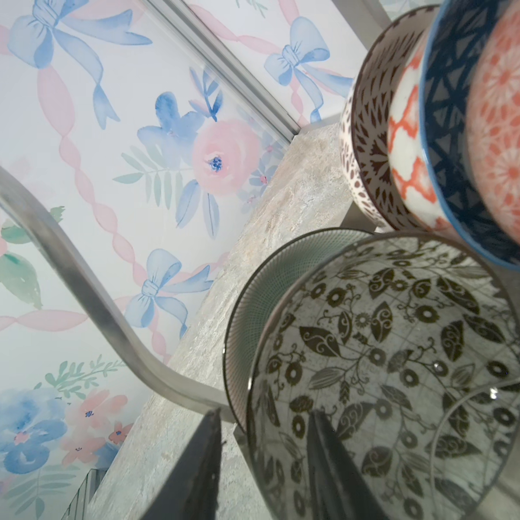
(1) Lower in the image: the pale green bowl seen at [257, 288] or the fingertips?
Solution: the fingertips
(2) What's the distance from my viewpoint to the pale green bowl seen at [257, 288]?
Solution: 5.1 in
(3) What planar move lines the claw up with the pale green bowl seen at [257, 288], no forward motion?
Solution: left by 0.1 in / up by 0.7 in
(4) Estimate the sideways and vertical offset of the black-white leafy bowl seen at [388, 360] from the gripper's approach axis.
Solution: right by 2.7 in / down by 1.1 in
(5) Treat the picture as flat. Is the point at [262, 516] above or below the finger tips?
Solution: below
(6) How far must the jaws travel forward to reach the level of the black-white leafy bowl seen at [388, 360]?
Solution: 2.1 in
